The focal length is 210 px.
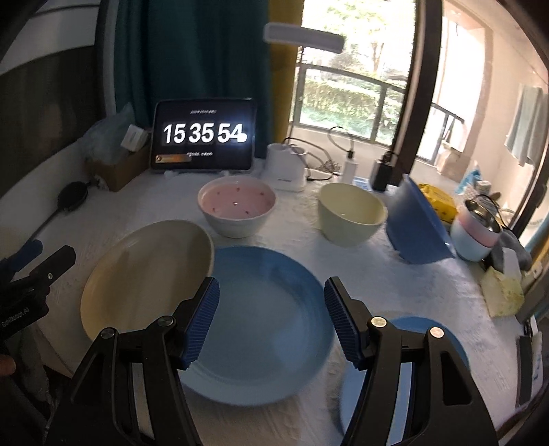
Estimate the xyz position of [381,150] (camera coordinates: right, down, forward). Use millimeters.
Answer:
(1055, -707, 1761)

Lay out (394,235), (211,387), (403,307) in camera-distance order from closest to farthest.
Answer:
(211,387), (403,307), (394,235)

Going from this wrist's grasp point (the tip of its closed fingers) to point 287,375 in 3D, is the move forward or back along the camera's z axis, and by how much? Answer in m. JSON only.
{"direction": "forward", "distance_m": 0.041}

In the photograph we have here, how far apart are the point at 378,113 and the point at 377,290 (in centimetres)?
194.9

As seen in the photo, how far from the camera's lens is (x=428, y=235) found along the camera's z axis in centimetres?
22.8

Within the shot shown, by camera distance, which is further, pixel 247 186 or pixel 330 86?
pixel 330 86

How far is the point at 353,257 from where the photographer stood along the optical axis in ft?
1.030

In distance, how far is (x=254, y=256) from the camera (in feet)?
0.902

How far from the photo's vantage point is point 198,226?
24.5 cm

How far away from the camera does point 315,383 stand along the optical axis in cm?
16.8

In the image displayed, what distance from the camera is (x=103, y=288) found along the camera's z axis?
0.650 feet

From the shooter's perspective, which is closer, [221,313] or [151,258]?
[221,313]

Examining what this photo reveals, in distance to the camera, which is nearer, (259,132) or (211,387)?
(211,387)

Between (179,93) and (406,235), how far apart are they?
22.77 inches

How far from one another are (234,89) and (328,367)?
54.7 centimetres

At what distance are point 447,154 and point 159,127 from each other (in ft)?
7.723

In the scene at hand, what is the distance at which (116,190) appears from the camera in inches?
14.73

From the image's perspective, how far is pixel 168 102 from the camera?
399 mm

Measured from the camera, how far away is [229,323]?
0.212m

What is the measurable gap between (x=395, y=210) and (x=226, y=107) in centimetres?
41.3

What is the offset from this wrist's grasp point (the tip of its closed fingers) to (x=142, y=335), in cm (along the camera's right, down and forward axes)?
(-5.5, 0.9, -6.3)

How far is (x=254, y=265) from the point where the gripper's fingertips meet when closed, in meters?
0.146

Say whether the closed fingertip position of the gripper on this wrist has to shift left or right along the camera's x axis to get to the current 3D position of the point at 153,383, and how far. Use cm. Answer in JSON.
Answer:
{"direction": "left", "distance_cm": 3.7}

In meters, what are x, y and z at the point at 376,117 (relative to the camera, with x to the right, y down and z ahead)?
(0.992, -1.005, 1.643)

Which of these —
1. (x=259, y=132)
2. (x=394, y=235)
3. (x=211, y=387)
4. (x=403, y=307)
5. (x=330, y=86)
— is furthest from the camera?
(x=330, y=86)

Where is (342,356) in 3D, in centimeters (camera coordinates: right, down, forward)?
(7.8, 14.7, 19.2)

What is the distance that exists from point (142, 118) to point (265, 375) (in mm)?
673
